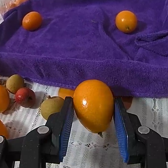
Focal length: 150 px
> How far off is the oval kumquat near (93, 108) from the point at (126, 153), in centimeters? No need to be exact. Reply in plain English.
roughly 4 centimetres
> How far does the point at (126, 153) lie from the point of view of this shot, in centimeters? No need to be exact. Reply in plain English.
Estimated at 7 centimetres.
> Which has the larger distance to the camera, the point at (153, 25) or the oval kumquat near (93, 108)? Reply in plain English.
Farther: the point at (153, 25)
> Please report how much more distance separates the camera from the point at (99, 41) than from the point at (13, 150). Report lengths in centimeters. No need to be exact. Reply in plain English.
13 centimetres behind.
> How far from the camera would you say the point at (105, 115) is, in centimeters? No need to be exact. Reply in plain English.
Around 10 centimetres.
